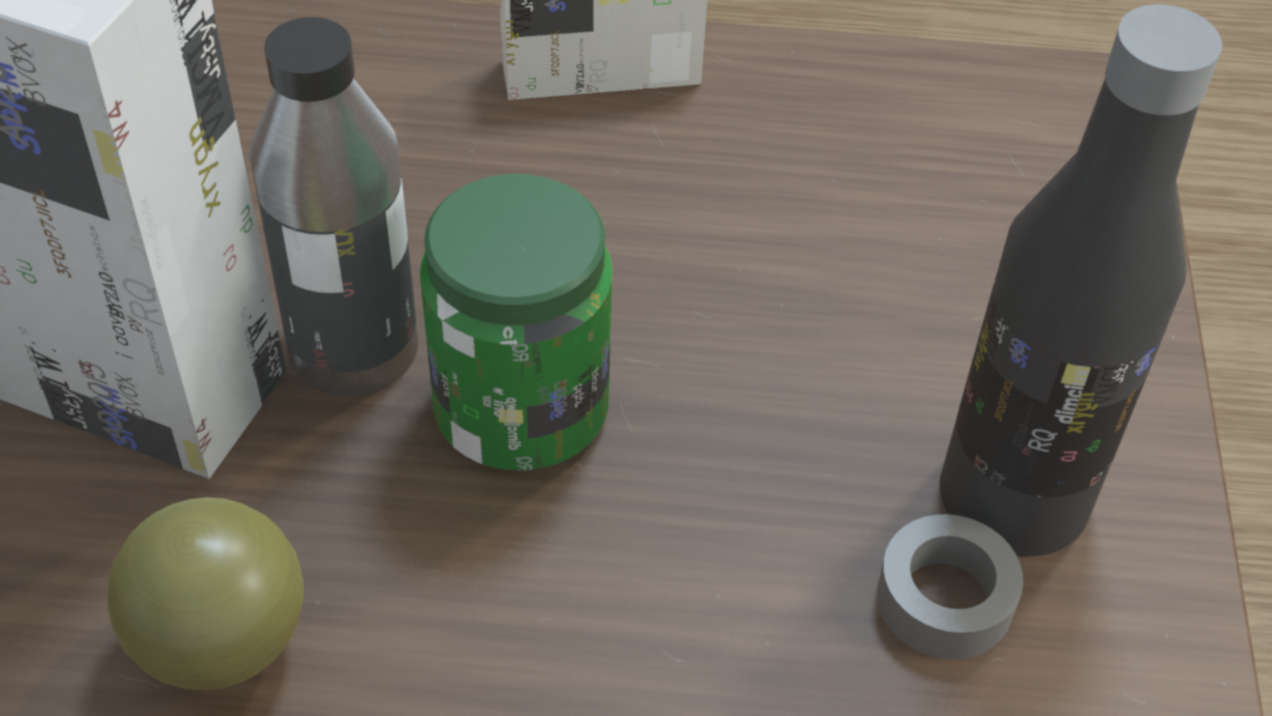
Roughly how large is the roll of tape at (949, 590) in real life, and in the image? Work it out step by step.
Real size ≈ 5.4 cm
Endpoints: (933, 655), (967, 518)
Size in pixels = √((967 − 933)² + (655 − 518)²) = 141 px
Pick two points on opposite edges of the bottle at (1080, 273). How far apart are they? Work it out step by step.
Real size ≈ 5.9 cm
Endpoints: (1004, 243), (1173, 311)
Size in pixels = √((1173 − 1004)² + (311 − 243)²) = 182 px
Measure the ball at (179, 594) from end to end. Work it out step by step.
Real size ≈ 6.5 cm
Endpoints: (108, 594), (303, 594)
Size in pixels = 303 − 108 = 195 px
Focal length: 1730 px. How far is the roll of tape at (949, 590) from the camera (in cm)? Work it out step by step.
Depth = focal length × real size / size in pixels = 1730 × 5.4 / 141 = 66.3 cm
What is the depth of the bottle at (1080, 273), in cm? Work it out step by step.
Depth = focal length × real size / size in pixels = 1730 × 5.9 / 182 = 56.1 cm
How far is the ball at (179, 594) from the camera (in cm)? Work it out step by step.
Depth = focal length × real size / size in pixels = 1730 × 6.5 / 195 = 57.7 cm
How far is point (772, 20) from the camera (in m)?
2.149
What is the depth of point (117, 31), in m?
0.520
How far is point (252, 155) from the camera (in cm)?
62.9
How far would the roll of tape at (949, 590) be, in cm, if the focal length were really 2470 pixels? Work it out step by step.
Depth = focal length × real size / size in pixels = 2470 × 5.4 / 141 = 94.6 cm
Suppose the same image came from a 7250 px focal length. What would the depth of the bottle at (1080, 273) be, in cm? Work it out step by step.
Depth = focal length × real size / size in pixels = 7250 × 5.9 / 182 = 235.0 cm
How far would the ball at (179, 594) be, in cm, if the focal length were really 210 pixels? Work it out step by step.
Depth = focal length × real size / size in pixels = 210 × 6.5 / 195 = 7.0 cm
